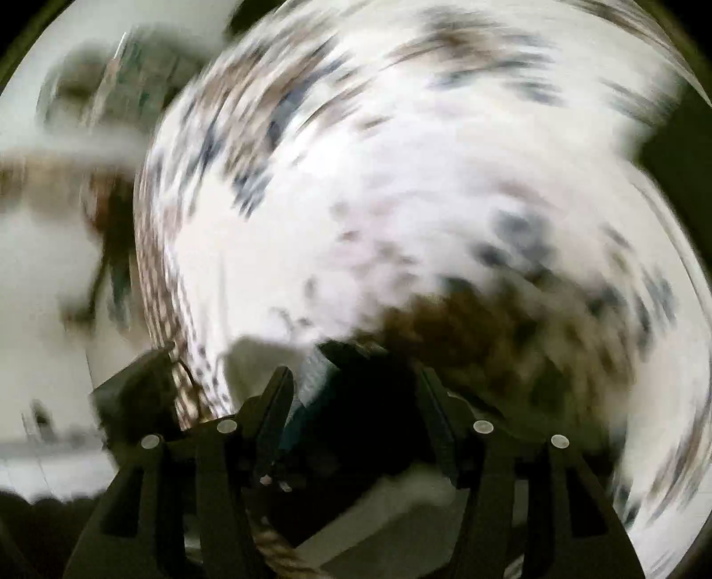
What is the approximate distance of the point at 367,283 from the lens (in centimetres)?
18.5

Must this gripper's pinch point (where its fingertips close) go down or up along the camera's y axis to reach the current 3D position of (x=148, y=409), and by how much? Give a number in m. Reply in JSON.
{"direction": "down", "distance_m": 0.043}

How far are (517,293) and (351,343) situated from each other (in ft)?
0.38

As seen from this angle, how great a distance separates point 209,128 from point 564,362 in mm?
453

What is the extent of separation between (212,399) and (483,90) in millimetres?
383

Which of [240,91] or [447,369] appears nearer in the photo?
[447,369]

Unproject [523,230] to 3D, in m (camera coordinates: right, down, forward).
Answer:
(0.108, -0.045, 0.150)

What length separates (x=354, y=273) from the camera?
0.19 m

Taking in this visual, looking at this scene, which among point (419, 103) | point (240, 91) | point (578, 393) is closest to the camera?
point (578, 393)

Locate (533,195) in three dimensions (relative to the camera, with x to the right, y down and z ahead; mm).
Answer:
(119, -71, 147)

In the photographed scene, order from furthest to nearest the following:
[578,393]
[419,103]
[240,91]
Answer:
[240,91]
[419,103]
[578,393]

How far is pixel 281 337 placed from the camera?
0.21 meters

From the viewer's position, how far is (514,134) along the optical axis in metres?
0.15

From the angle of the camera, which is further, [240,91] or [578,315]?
[240,91]

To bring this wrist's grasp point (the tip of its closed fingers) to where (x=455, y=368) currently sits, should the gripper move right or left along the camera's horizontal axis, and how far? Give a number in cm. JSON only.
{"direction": "right", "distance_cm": 6.1}

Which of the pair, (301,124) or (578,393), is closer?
(578,393)

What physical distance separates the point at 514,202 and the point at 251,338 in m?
0.23

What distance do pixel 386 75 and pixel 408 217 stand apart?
15.5 centimetres

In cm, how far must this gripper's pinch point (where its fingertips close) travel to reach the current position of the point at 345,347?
5.5

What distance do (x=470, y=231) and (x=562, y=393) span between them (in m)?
0.13

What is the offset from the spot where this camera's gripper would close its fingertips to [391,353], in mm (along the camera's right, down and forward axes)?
(21, -2, 44)

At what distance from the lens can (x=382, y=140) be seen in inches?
7.41

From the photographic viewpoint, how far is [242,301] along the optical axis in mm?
222

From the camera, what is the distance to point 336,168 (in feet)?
0.66

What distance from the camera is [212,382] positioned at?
0.23 metres

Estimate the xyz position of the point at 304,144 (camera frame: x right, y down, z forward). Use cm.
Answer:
(-4.8, -13.9, 21.4)

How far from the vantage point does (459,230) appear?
16.6cm
